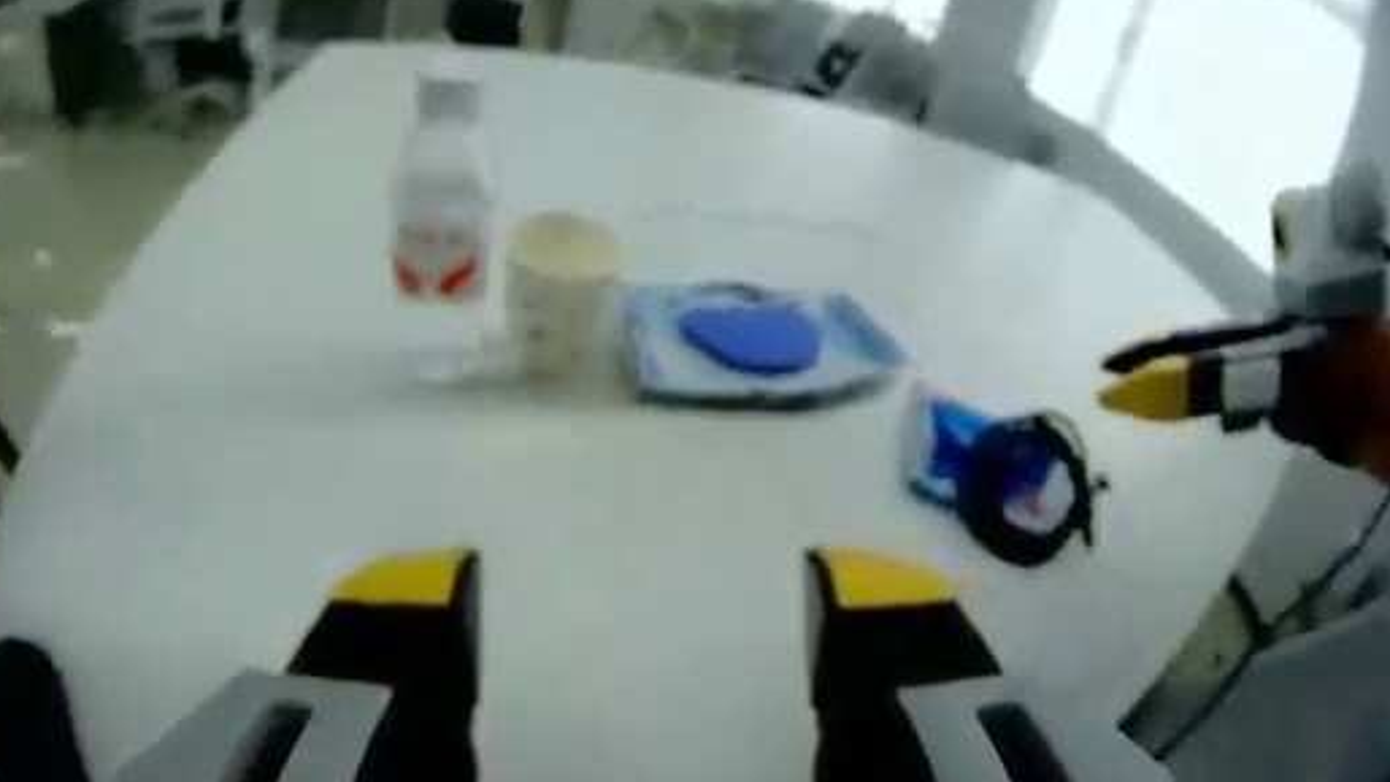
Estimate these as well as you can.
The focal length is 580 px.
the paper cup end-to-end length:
0.099 m
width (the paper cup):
0.056 m
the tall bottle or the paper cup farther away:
the paper cup
